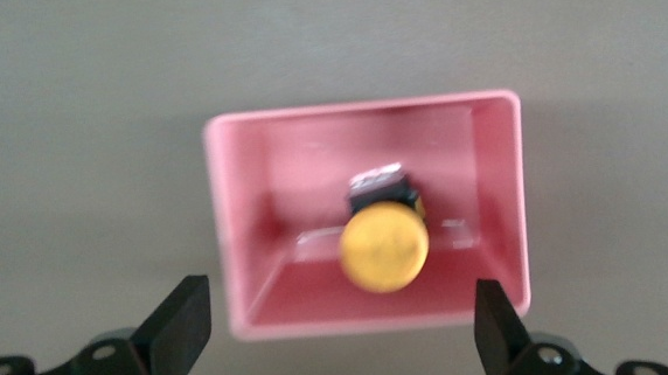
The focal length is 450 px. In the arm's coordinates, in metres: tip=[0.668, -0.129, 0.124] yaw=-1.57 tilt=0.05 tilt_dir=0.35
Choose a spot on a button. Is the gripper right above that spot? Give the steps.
Button: at (383, 247)
Where the gripper would land: (352, 254)
Error right in the image ≈ 0.014 m
Error up in the image ≈ 0.003 m
Image right, in the arm's axes = (cos(yaw), sin(yaw)) = (cos(-1.57), sin(-1.57)) = (0.001, -1.000)
Image up, in the arm's axes = (-sin(yaw), cos(yaw)) = (1.000, 0.001)
Move = error right · image right + error up · image up = 0.014 · (0.001, -1.000) + 0.003 · (1.000, 0.001) = (0.003, -0.014) m
Target = tip + move = (0.668, -0.129) + (0.003, -0.014) = (0.671, -0.143) m
Distance to move = √(0.003² + (-0.014)²) = 0.014 m
Lined up (within 0.02 m)? 0.014 < 0.02, so yes
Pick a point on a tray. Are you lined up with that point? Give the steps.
Tray: at (251, 207)
Where the gripper would land: (352, 254)
Error right in the image ≈ -0.058 m
Error up in the image ≈ 0.010 m
Image right, in the arm's axes = (cos(yaw), sin(yaw)) = (cos(-1.57), sin(-1.57)) = (0.001, -1.000)
Image up, in the arm's axes = (-sin(yaw), cos(yaw)) = (1.000, 0.001)
Move = error right · image right + error up · image up = -0.058 · (0.001, -1.000) + 0.010 · (1.000, 0.001) = (0.010, 0.058) m
Target = tip + move = (0.668, -0.129) + (0.010, 0.058) = (0.678, -0.071) m
Distance to move = √(0.010² + 0.058²) = 0.059 m
Lined up (within 0.02 m)? 0.059 ≥ 0.02, so no
